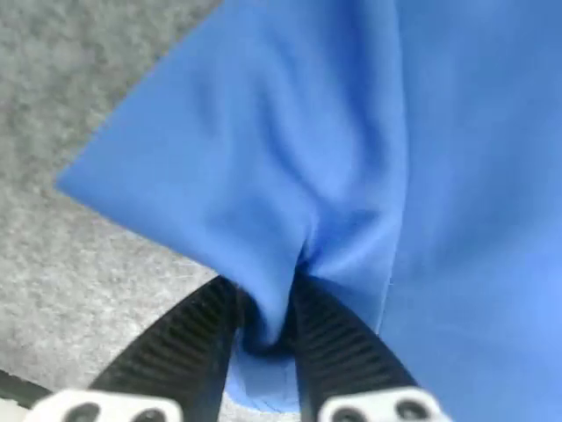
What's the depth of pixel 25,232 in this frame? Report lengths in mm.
118mm
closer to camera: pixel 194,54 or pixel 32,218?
Pixel 194,54
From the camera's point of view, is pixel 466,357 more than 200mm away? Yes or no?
No
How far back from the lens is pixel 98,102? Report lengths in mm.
97mm
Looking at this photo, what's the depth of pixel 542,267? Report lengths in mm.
107mm
